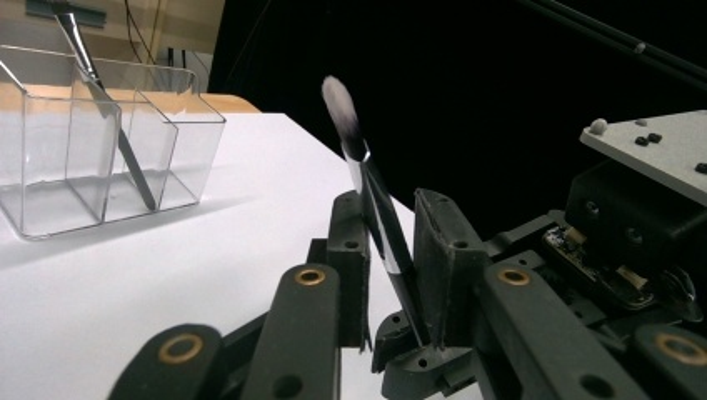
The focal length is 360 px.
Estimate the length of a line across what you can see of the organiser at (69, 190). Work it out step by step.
True span ≈ 11.5 cm
Opposite edges: (112, 60), (112, 220)
Apparent span = 220 − 60 = 160 px
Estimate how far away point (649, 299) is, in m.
0.142
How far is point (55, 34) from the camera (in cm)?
174.8
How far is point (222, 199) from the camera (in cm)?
34.9
